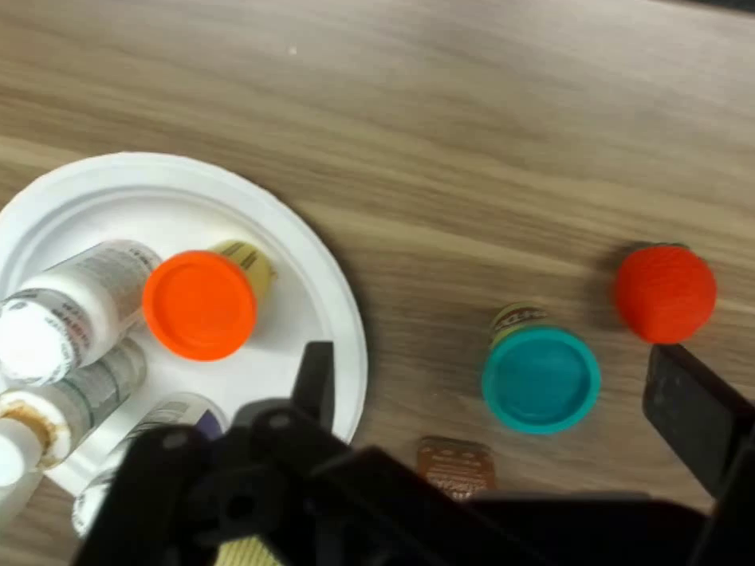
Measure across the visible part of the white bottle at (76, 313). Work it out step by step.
Real size: about 4.5 cm
Endpoints: (53, 266), (99, 358)
Size in pixels = sqrt((99 - 53)^2 + (358 - 266)^2) = 103 px
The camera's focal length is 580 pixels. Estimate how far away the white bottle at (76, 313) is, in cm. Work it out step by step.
Distance from the camera = focal length * real size / size in pixels = 580 * 4.5 / 103 = 25.3 cm
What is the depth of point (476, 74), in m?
0.27
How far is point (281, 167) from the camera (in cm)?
29.6
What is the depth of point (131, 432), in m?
0.30
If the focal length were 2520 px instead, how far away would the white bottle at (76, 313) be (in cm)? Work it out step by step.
Distance from the camera = focal length * real size / size in pixels = 2520 * 4.5 / 103 = 110.1 cm
